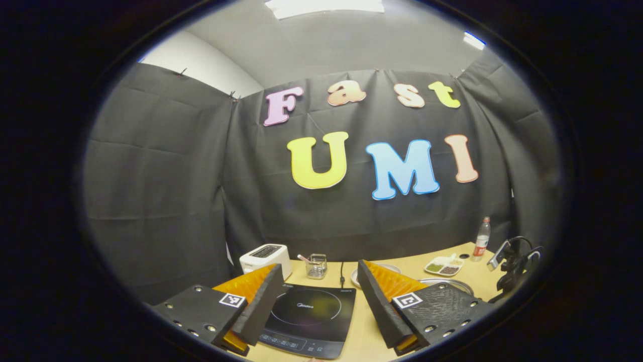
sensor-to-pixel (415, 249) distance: 67.9 centimetres.
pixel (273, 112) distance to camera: 102.0 centimetres.
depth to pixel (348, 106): 88.2 centimetres.
